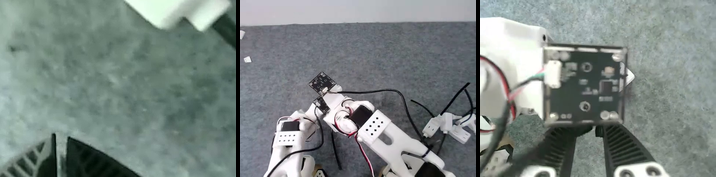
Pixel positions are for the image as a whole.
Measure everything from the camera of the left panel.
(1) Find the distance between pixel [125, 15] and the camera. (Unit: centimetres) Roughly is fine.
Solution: ~13 centimetres
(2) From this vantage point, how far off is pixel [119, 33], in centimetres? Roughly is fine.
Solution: ~13 centimetres
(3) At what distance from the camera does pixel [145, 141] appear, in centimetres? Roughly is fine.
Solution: ~14 centimetres
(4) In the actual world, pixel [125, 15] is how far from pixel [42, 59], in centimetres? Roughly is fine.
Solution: ~3 centimetres
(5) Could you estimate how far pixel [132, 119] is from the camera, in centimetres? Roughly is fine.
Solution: ~14 centimetres
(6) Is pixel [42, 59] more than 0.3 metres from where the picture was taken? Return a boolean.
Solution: false
